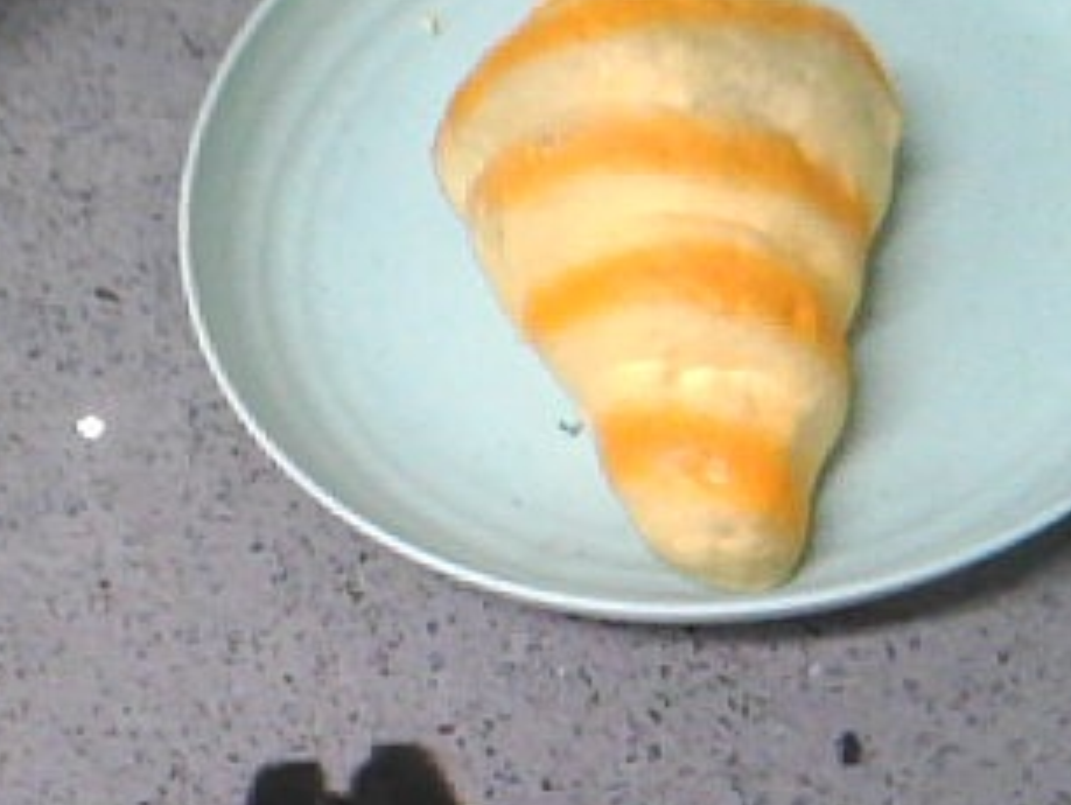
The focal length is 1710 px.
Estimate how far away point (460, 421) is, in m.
0.325
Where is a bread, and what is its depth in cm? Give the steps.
Pixel: (666, 159)
Endpoints: (535, 345), (901, 124)
Size in the image = √((901 - 535)² + (345 - 124)²) = 428 px
Physical size ≈ 7.8 cm
Depth = focal length · physical size / size in the image = 1710 · 7.8 / 428 = 31.2 cm
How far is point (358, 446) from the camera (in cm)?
32.3
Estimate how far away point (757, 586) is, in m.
0.283
